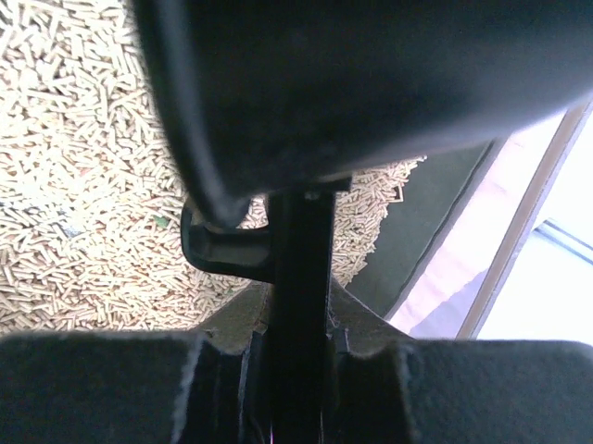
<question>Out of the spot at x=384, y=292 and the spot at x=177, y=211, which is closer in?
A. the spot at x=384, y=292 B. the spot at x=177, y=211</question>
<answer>B.</answer>
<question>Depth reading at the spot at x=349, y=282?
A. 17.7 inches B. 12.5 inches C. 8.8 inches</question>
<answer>C.</answer>
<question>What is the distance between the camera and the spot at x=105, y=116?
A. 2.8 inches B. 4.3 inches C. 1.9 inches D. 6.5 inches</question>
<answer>B.</answer>
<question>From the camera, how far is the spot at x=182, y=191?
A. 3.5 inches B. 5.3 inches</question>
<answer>B.</answer>
